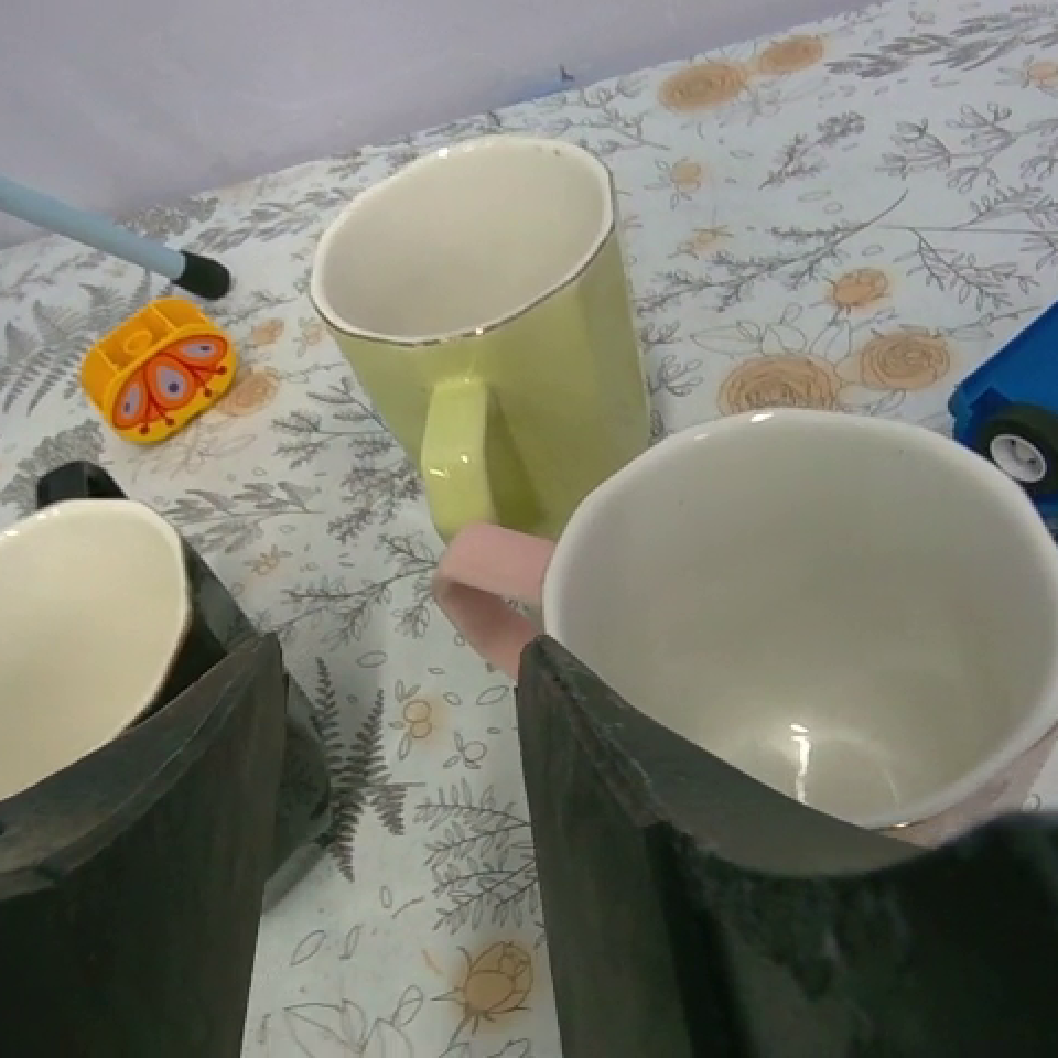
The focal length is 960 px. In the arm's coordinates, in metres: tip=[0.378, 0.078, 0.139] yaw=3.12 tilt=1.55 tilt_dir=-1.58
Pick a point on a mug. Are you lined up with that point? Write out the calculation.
Mug: pixel (468, 281)
Going straight down, the gripper lands at: (582, 912)
Offset right in the image ~ 0.003 m
Offset up in the image ~ 0.160 m
Image right, in the arm's axes = (cos(yaw), sin(yaw)) = (cos(3.12), sin(3.12)) = (-1.000, 0.022)
Image up, in the arm's axes = (-sin(yaw), cos(yaw)) = (-0.022, -1.000)
Move = offset right * image right + offset up * image up = 0.003 * (-1.000, 0.022) + 0.160 * (-0.022, -1.000) = (-0.007, -0.160) m
New position = tip + move = (0.378, 0.078) + (-0.007, -0.160) = (0.371, -0.082) m
Length of the move = sqrt((-0.007)**2 + (-0.160)**2) = 0.160 m
Lined up (within 0.02 m)? 0.160 >= 0.02, so no
